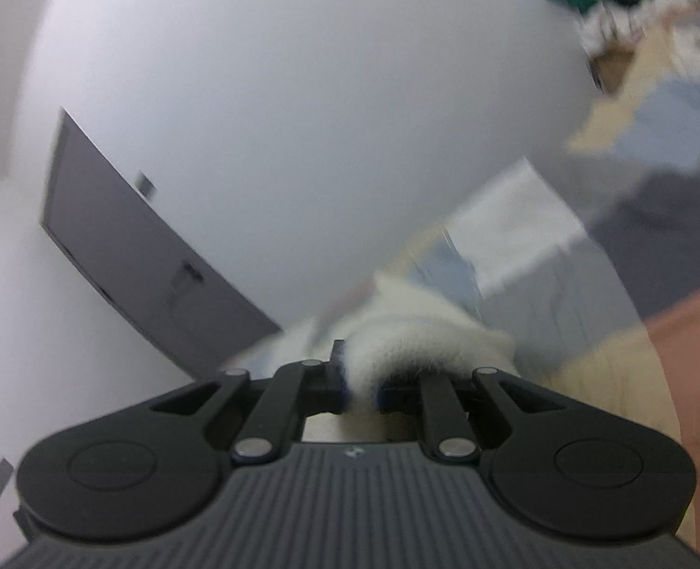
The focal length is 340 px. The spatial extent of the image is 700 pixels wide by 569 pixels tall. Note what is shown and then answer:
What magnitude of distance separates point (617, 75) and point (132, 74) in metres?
1.712

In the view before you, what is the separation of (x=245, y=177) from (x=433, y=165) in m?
0.693

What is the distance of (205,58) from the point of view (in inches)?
38.90

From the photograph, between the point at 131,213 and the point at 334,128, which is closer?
the point at 334,128

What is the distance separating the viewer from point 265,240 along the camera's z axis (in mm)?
1389

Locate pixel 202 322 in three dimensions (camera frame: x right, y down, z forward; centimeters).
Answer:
(-80.6, 21.4, 178.9)

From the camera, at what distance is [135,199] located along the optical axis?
140.8cm

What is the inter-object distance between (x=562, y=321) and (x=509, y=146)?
2.804 feet

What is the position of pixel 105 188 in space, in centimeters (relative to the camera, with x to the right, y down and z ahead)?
(-124.3, -46.3, 140.2)

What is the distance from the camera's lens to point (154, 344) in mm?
2059

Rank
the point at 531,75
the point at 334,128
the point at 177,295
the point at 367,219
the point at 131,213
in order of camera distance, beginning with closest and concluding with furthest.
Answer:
the point at 531,75, the point at 334,128, the point at 367,219, the point at 131,213, the point at 177,295

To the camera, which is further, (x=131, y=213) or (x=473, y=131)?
(x=131, y=213)

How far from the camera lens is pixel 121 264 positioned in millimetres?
1686

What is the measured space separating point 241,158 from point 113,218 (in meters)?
0.894

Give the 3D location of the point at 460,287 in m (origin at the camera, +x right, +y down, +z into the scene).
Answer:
(0.175, 0.006, 0.538)

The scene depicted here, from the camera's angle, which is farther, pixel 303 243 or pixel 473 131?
pixel 303 243

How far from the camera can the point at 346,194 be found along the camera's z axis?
120.3cm

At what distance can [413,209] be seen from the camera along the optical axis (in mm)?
1181

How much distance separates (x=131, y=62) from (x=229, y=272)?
1059mm

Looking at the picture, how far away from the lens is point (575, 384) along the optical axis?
267 millimetres

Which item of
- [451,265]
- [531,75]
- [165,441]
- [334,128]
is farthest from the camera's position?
[334,128]

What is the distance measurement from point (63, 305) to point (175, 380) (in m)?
0.907

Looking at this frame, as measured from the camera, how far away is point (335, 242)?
52.20 inches
